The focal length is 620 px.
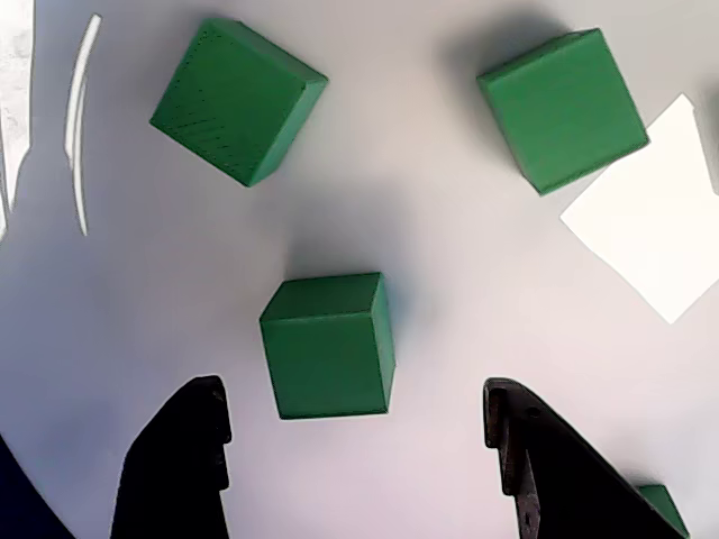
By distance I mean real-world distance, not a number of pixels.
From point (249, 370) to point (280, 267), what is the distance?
2.3 cm

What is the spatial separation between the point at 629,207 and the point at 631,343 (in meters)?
0.03

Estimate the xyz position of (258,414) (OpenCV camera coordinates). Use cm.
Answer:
(-3.1, 3.2, 12.5)

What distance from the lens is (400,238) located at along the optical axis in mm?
116

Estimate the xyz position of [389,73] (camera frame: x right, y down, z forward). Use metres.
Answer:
(-0.003, -0.035, 0.109)

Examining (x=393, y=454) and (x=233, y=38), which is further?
(x=393, y=454)

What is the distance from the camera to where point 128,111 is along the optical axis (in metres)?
0.11

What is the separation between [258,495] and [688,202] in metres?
0.11

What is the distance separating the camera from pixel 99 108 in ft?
0.36

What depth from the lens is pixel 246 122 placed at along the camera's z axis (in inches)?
3.72

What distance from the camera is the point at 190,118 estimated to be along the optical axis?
0.09m

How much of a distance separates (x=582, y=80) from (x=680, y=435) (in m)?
0.08

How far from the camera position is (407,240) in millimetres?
116

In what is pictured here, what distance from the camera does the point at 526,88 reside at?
0.309ft

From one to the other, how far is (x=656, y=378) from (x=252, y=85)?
0.10m

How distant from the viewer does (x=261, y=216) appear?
0.12 metres

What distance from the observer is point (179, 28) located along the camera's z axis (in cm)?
10.7

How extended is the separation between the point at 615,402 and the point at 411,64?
0.08 m

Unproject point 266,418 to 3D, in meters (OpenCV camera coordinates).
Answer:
(-0.029, 0.032, 0.125)
